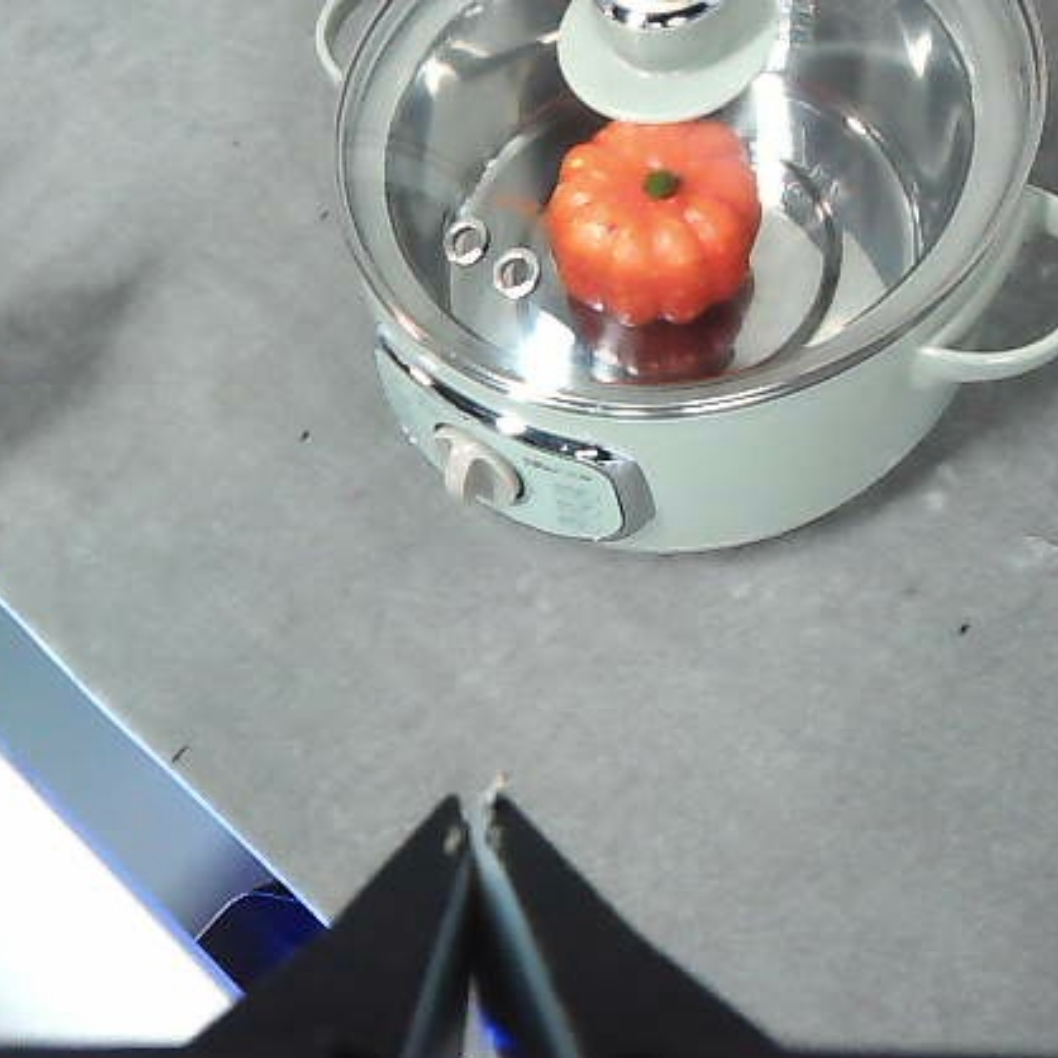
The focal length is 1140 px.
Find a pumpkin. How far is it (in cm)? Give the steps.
Pixel: (654, 216)
Endpoints: (542, 220), (757, 226)
Apparent size = √((757 - 542)² + (226 - 220)²) = 215 px
True size ≈ 8.1 cm
Distance = focal length · true size / apparent size = 1140 · 8.1 / 215 = 42.9 cm
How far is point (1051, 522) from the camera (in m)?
0.46
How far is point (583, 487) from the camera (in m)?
0.40
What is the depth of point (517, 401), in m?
0.37
